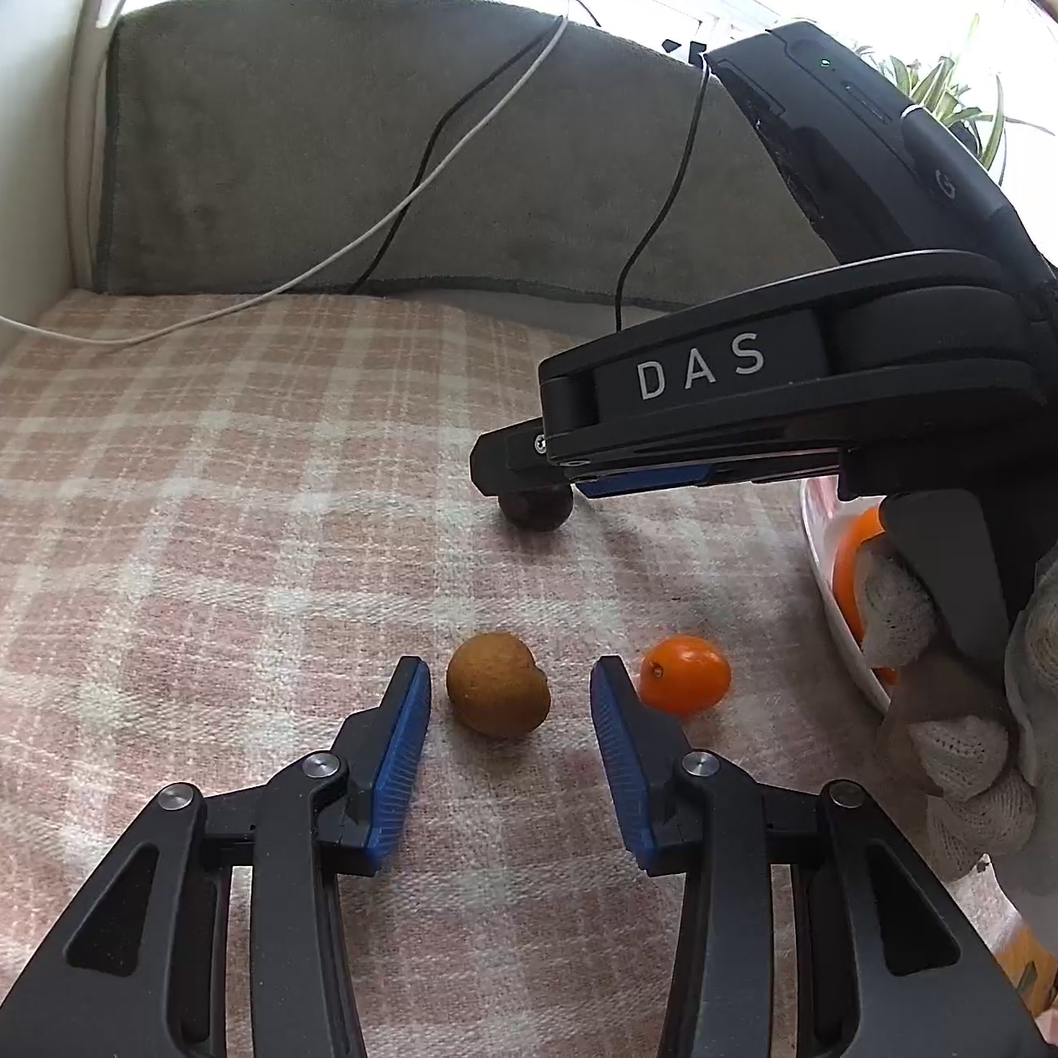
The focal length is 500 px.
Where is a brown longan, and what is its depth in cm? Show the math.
Position in the image: (497, 684)
Opposite edges: (465, 641), (526, 735)
Span in the image = √((526 - 465)² + (735 - 641)²) = 112 px
True span ≈ 2.8 cm
Distance = focal length · true span / span in the image = 500 · 2.8 / 112 = 12.5 cm
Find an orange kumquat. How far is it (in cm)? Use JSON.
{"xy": [686, 674], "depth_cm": 12.9}
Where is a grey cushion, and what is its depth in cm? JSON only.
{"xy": [326, 163], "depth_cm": 20.1}
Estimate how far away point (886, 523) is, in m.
0.080
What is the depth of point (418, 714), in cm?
10.5
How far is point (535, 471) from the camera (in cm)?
13.3
